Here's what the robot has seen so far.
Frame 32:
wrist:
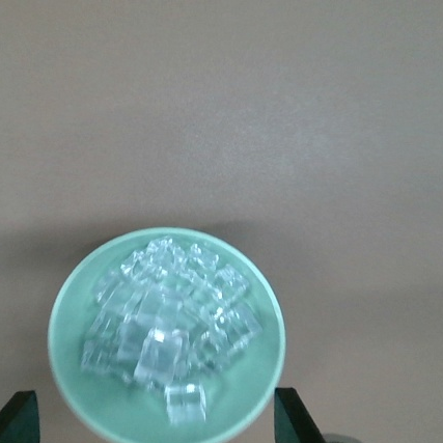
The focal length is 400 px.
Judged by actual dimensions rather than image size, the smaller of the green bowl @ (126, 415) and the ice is the ice.
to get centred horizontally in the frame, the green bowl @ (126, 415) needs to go right.
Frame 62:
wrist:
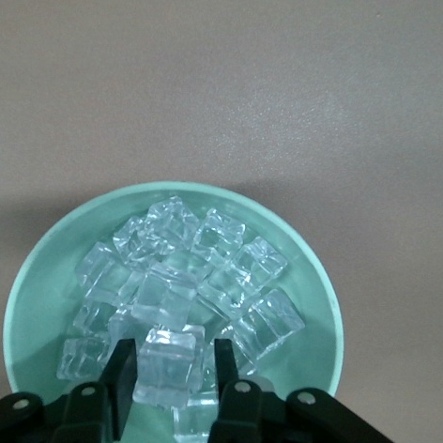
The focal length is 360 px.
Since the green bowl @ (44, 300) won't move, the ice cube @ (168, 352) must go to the left in the image to meet it.
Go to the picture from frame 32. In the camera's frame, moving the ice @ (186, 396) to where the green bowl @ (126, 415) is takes 1.4 in left, 0.4 in down and 0.2 in back.
